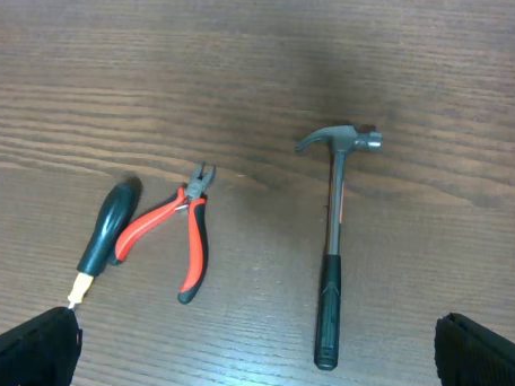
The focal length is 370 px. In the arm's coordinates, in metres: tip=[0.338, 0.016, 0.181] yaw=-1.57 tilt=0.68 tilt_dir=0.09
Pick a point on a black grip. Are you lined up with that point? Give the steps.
Black grip: pixel (330, 286)
Spot straight below the gripper: (276, 300)
Gap right in the picture ≈ 0.040 m
Gap up in the picture ≈ 0.012 m
Picture right, in the arm's axes = (cos(yaw), sin(yaw)) = (cos(-1.57), sin(-1.57)) = (0.001, -1.000)
Picture up, in the arm's axes = (-sin(yaw), cos(yaw)) = (1.000, 0.001)
Move = gap right · picture right + gap up · picture up = 0.040 · (0.001, -1.000) + 0.012 · (1.000, 0.001) = (0.012, -0.040) m
Target = tip + move = (0.338, 0.016) + (0.012, -0.040) = (0.350, -0.024) m
Distance to move = √(0.012² + (-0.040)²) = 0.042 m
Lined up (within 0.02 m)? 0.042 ≥ 0.02, so no
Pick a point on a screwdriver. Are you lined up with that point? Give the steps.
Screwdriver: pixel (116, 211)
Spot straight below the gripper: (276, 300)
Gap right in the picture ≈ -0.124 m
Gap up in the picture ≈ 0.067 m
Picture right, in the arm's axes = (cos(yaw), sin(yaw)) = (cos(-1.57), sin(-1.57)) = (0.001, -1.000)
Picture up, in the arm's axes = (-sin(yaw), cos(yaw)) = (1.000, 0.001)
Move = gap right · picture right + gap up · picture up = -0.124 · (0.001, -1.000) + 0.067 · (1.000, 0.001) = (0.067, 0.124) m
Target = tip + move = (0.338, 0.016) + (0.067, 0.124) = (0.405, 0.140) m
Distance to move = √(0.067² + 0.124²) = 0.141 m
Lined up (within 0.02 m)? 0.141 ≥ 0.02, so no
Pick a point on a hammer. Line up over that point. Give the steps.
Hammer: pixel (345, 139)
Spot straight below the gripper: (276, 300)
Gap right in the picture ≈ 0.055 m
Gap up in the picture ≈ 0.125 m
Picture right, in the arm's axes = (cos(yaw), sin(yaw)) = (cos(-1.57), sin(-1.57)) = (0.001, -1.000)
Picture up, in the arm's axes = (-sin(yaw), cos(yaw)) = (1.000, 0.001)
Move = gap right · picture right + gap up · picture up = 0.055 · (0.001, -1.000) + 0.125 · (1.000, 0.001) = (0.125, -0.055) m
Target = tip + move = (0.338, 0.016) + (0.125, -0.055) = (0.463, -0.039) m
Distance to move = √(0.125² + (-0.055)²) = 0.137 m
Already lined up (within 0.02 m)? 0.137 ≥ 0.02, so no
